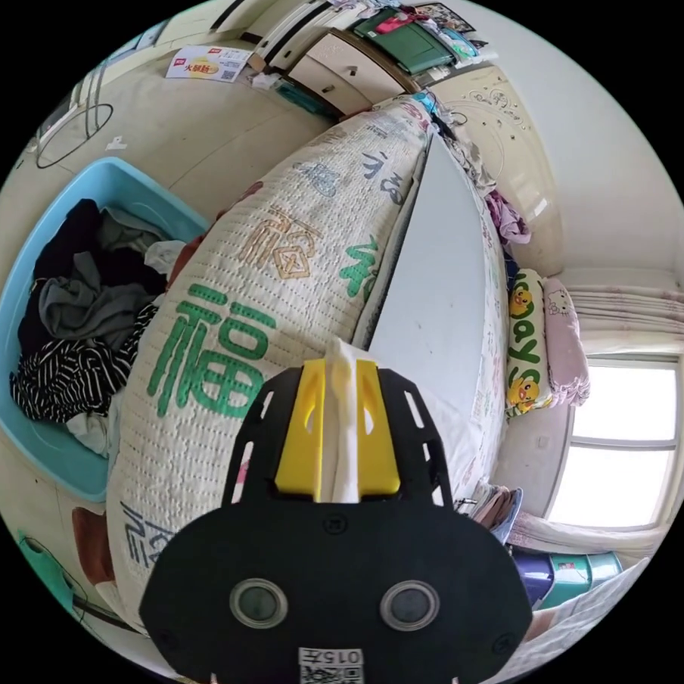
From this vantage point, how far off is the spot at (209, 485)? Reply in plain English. Approximately 4.2 inches.
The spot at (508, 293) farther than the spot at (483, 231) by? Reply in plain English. Around 13.4 inches, I think.
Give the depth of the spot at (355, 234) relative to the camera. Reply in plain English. That's 8.4 inches.
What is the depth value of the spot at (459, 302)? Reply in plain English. I'd say 14.3 inches.
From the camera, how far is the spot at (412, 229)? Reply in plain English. Its depth is about 10.2 inches.
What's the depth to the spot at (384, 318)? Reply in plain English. The camera is 8.1 inches from the spot at (384, 318).
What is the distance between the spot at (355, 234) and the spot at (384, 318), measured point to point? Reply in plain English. 3.8 inches
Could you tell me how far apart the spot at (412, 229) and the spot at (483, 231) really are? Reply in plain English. Best guess: 28.8 inches.
